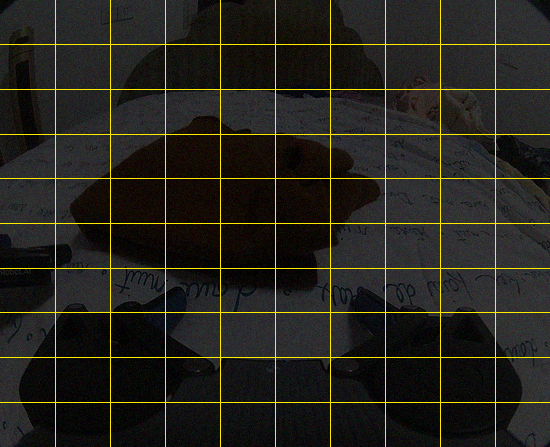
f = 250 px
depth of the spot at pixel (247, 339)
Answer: About 12.3 centimeters from the camera.
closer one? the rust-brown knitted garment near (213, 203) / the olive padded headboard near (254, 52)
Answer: The rust-brown knitted garment is nearer.
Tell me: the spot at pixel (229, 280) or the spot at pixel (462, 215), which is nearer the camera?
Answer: The spot at pixel (229, 280).
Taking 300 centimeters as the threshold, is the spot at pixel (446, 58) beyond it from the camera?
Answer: No.
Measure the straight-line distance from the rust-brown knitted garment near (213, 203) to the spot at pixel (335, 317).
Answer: Roughly 10.7 centimeters in a straight line.
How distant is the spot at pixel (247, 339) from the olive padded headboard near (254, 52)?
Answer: It's about 155.0 centimeters.
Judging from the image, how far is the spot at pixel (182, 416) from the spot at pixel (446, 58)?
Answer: About 244.3 centimeters, straight-line.
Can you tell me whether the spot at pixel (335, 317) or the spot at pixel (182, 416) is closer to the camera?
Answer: The spot at pixel (182, 416) is nearer the lens.
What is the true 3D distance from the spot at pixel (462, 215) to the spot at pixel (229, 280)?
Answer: Straight line: 24.8 centimeters.
